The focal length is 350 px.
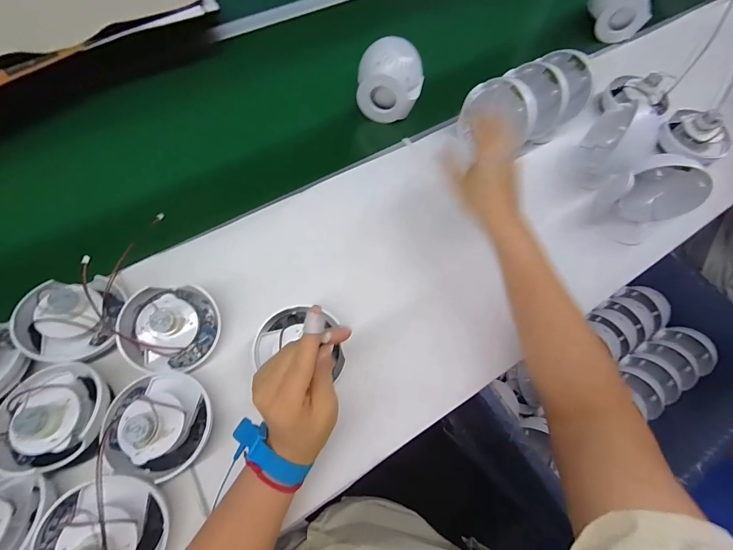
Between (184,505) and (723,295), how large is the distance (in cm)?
102.3

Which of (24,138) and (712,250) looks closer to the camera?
(24,138)

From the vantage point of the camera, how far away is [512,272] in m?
0.406

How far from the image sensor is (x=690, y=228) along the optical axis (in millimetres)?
547

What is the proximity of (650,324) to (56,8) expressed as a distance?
1.533 meters

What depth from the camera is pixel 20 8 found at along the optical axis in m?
0.766

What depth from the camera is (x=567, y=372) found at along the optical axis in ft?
1.174

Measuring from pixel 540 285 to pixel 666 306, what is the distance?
0.577 metres

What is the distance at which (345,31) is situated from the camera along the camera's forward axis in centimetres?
83.0

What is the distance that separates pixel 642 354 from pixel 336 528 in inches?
29.27

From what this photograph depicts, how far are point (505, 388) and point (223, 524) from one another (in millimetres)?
568

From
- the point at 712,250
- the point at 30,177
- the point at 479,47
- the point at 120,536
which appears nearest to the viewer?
the point at 120,536

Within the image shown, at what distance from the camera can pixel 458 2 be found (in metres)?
0.883

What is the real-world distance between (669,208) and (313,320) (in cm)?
57.4

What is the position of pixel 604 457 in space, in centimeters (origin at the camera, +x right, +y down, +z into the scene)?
(21.3, 16.3, 31.0)

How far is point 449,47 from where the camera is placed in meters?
0.962

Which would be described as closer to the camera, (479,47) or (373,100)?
(373,100)

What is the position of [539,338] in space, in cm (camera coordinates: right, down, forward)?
(19.2, 7.0, 38.4)

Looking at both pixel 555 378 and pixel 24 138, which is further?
pixel 24 138

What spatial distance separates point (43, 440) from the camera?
33.2 cm

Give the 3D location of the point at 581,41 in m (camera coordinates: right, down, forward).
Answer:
(0.464, -0.505, 0.751)

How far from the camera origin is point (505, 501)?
60.2 cm

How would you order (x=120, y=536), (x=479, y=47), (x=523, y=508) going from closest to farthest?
1. (x=120, y=536)
2. (x=523, y=508)
3. (x=479, y=47)
